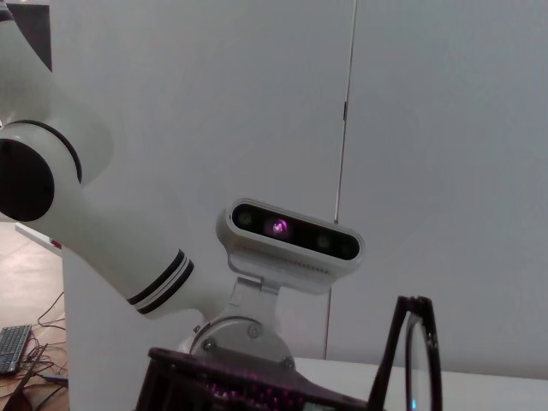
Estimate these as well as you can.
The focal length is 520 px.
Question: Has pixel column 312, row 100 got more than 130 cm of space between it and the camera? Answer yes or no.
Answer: no

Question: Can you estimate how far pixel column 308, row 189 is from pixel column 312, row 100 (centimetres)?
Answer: Just about 12.9 cm.

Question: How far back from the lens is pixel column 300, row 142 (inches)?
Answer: 29.7 in or so.

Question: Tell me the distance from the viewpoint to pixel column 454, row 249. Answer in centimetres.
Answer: The camera is 76.9 cm from pixel column 454, row 249.

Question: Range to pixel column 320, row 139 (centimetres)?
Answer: It's roughly 75.0 cm from the lens.

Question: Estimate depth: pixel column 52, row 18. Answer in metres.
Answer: I'd say 0.741 m.

